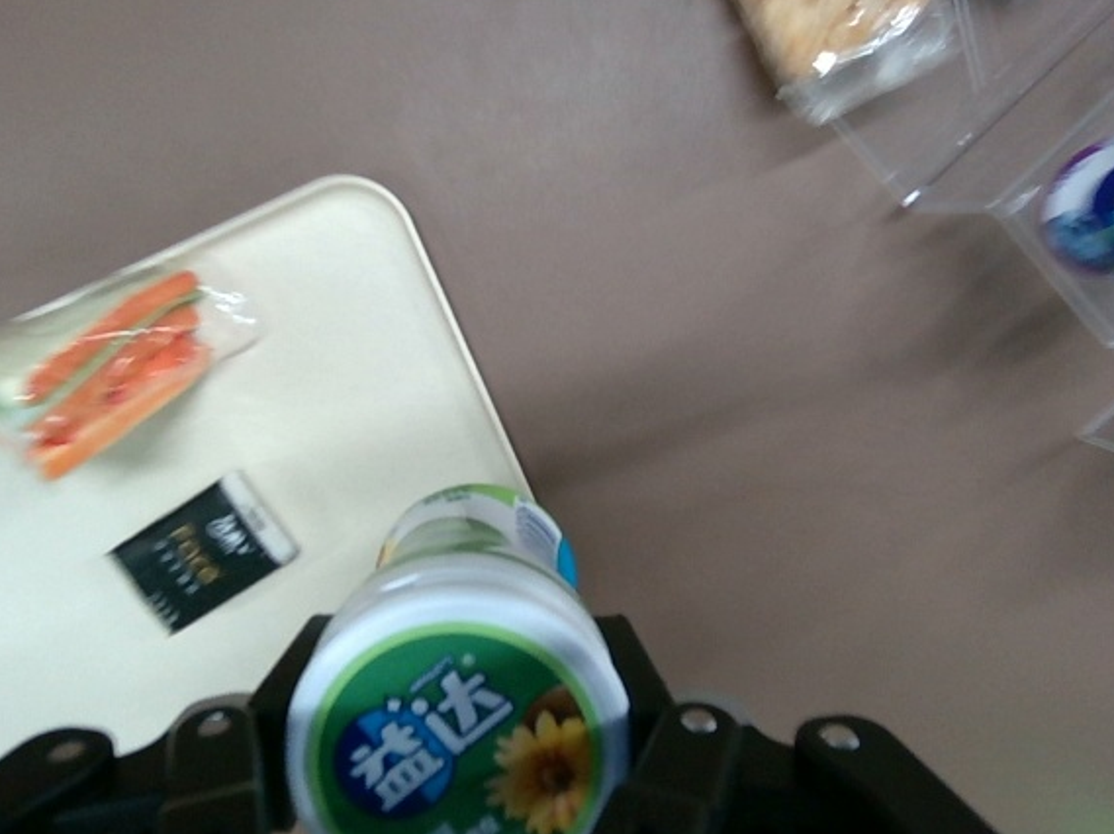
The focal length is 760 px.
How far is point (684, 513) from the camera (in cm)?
39.7
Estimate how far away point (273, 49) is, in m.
0.361
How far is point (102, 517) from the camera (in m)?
0.402
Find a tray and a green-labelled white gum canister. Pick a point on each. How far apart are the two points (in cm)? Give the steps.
Tray: pixel (355, 410), depth ≈ 38.8 cm
Green-labelled white gum canister: pixel (461, 703), depth ≈ 11.5 cm
Difference in the image plane ≈ 8.5 cm
Depth difference = 38.8 − 11.5 = 27.3 cm
Total distance = √(difference in the image plane² + depth difference²) = √(8.5² + 27.3²) = 28.6 cm
